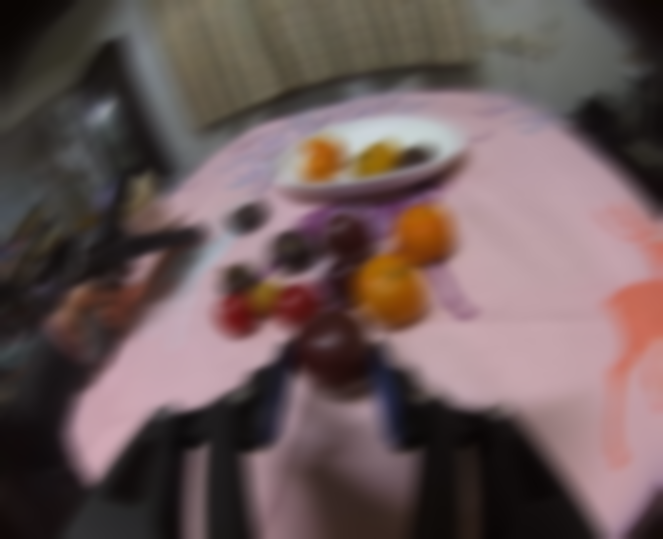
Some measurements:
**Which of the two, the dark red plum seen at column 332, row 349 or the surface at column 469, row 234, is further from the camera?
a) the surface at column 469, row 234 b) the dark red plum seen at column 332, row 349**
a

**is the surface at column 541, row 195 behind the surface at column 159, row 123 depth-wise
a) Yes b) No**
b

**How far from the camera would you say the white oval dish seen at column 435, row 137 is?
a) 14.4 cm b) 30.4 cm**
b

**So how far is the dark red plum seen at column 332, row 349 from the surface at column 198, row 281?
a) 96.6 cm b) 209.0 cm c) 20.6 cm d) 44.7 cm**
c

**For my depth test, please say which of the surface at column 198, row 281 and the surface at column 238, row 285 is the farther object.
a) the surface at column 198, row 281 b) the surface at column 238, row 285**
a

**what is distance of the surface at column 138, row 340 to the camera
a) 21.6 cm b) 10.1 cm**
a

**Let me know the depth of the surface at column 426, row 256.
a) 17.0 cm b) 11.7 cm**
a

